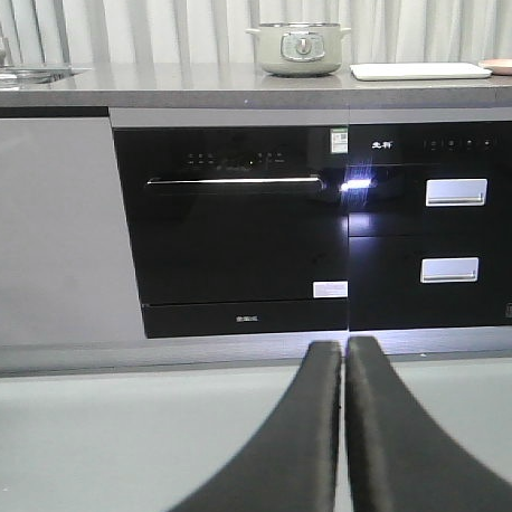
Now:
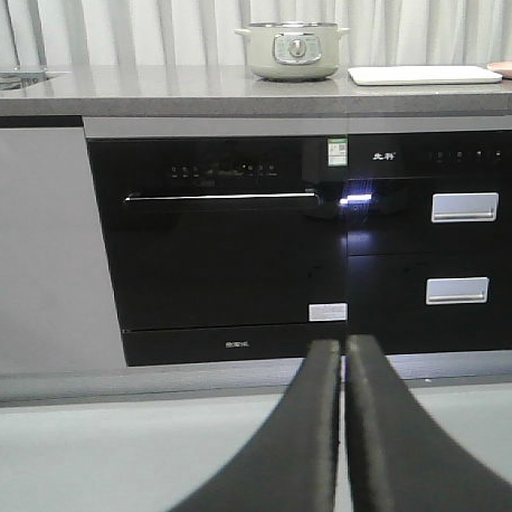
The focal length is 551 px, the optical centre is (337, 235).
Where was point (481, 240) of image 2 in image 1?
[471, 223]
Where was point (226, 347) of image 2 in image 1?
[237, 321]
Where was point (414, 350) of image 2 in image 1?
[410, 326]
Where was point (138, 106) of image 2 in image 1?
[159, 98]
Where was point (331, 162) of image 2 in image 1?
[333, 150]
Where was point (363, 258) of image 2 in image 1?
[363, 239]
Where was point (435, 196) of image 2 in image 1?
[429, 181]
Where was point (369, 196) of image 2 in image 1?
[368, 181]
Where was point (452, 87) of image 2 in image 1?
[444, 82]
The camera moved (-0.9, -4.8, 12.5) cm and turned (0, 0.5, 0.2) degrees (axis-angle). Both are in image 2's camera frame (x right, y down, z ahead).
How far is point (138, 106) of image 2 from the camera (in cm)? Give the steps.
Match in image 1: (159, 98)
Lens distortion: small
With the camera's turn undone = (159, 98) rotated by (0, -0.5, -0.2) degrees = (153, 98)
Disparity in x = 153 - 138 = 15 px
Pixels from centre = 153 - 337 = -184 px
Depth = (focal length * move right - pixels from centre * move ahead) / disparity = (551 * (-0.9) - (-184) * 12.5) / 15 = (-495.9 - (-2300)) / 15 = 1804.1 / 15 = 120.3 cm
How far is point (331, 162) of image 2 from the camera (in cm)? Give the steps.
Match in image 1: (333, 150)
Lens distortion: small
With the camera's turn undone = (333, 150) rotated by (0, -0.5, -0.2) degrees = (328, 150)
Disparity in y = 150 - 162 = -12 px
Pixels from centre = 150 - 235 = -85 px
Depth = (focal length * move down - pixels from centre * move ahead) / disparity = (551 * (-4.8) - (-85) * 12.5) / (-12) = (-2644.8 - (-1062.5)) / (-12) = -1582.3 / (-12) = 131.9 cm
